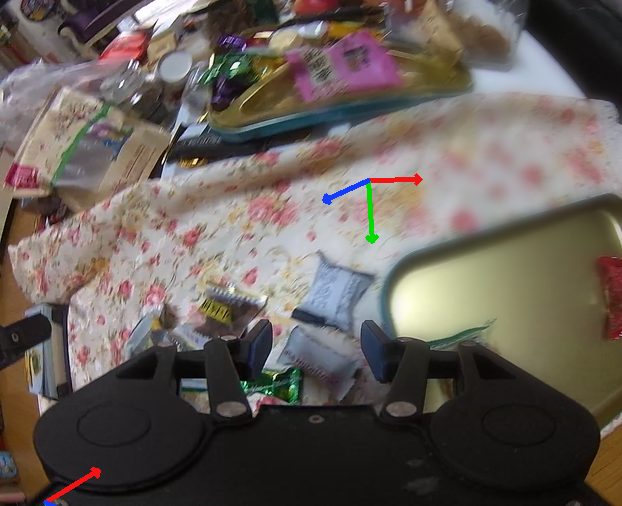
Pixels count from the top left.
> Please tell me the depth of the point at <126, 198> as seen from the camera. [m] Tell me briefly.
Maybe 0.260 m.
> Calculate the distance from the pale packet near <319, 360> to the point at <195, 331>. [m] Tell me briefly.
About 0.101 m apart.
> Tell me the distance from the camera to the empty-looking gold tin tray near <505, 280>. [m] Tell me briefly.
0.209 m from the camera.
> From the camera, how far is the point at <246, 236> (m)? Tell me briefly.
Roughly 0.272 m.
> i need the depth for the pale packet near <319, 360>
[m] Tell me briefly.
0.212 m, roughly.
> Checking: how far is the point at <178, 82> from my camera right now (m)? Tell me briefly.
Close to 0.320 m.
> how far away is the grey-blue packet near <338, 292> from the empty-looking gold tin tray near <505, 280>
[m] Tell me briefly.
The distance is about 0.144 m.
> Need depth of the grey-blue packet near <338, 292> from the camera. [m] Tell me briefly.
Roughly 0.216 m.
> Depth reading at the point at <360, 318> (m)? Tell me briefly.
The point at <360, 318> sits about 0.227 m away.
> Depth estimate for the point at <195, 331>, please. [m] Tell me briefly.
Roughly 0.213 m from the viewpoint.
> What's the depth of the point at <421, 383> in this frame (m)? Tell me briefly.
It's about 0.066 m away.
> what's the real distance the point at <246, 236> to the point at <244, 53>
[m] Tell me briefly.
Best guess: 0.199 m.
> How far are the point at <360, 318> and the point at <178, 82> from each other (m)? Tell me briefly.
Close to 0.385 m.
